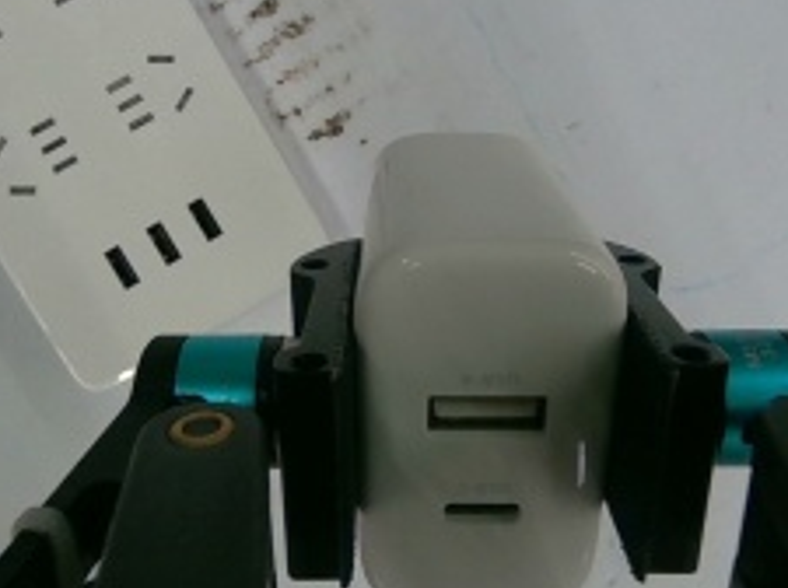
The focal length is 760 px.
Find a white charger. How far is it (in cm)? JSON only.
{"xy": [488, 313], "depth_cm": 8.4}
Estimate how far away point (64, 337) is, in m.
0.222
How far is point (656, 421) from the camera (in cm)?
8.0
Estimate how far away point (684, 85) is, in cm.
27.4
